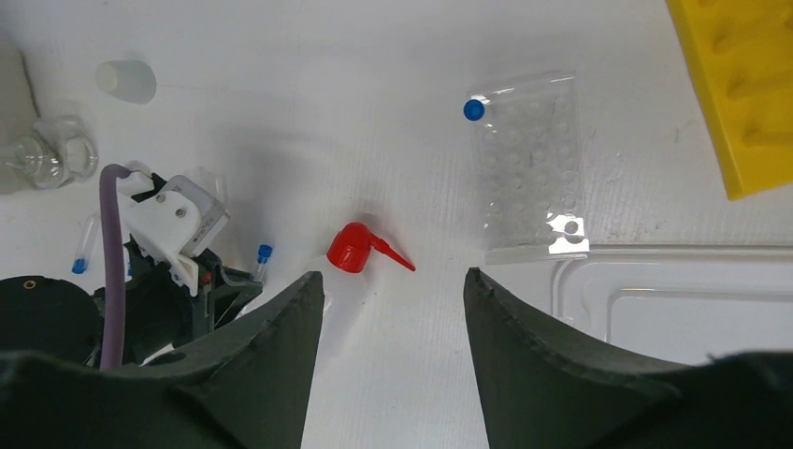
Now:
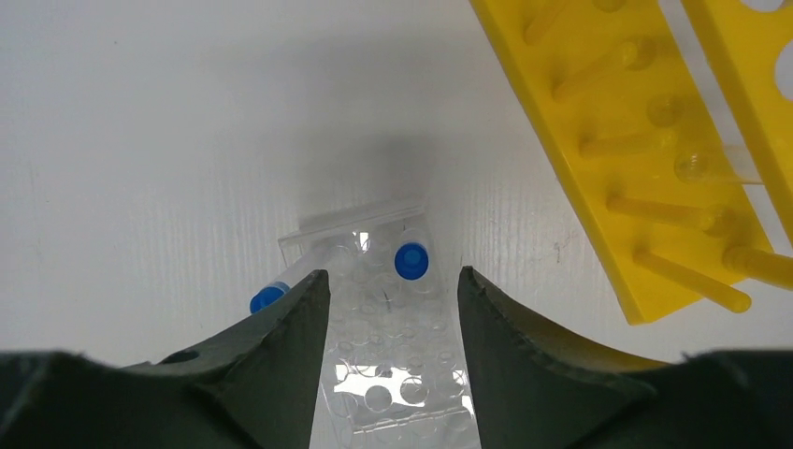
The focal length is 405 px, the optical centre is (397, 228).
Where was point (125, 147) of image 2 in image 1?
[364, 24]
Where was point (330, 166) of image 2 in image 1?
[508, 49]
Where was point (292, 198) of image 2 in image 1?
[474, 71]
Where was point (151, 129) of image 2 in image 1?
[384, 12]
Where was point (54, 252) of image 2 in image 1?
[304, 95]
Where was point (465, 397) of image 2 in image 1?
[575, 238]
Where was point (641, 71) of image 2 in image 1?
out of view
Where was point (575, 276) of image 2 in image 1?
[688, 155]
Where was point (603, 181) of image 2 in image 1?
[730, 73]
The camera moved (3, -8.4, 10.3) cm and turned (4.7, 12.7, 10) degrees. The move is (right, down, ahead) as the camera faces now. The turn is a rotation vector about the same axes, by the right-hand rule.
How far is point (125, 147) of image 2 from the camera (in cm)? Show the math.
Same point in image 1: (364, 24)
Lens distortion: small
Without the rotation = (364, 24) rotated by (-4.7, -12.7, -10) degrees = (240, 71)
Disparity in x = 240 - 125 = 115 px
Pixels from centre = 240 - 397 = -157 px
Depth = (focal length * move right - pixels from centre * move ahead) / disparity = (405 * 3 - (-157) * 10.3) / 115 = (1215 - (-1617.1)) / 115 = 2832.1 / 115 = 24.6 cm
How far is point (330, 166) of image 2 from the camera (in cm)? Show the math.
Same point in image 1: (508, 49)
Lens distortion: small
Without the rotation = (508, 49) rotated by (-4.7, -12.7, -10) degrees = (386, 84)
Disparity in y = 84 - 166 = -82 px
Pixels from centre = 84 - 228 = -144 px
Depth = (focal length * move down - pixels from centre * move ahead) / disparity = (405 * (-8.4) - (-144) * 10.3) / (-82) = (-3402 - (-1483.2)) / (-82) = -1918.8 / (-82) = 23.4 cm
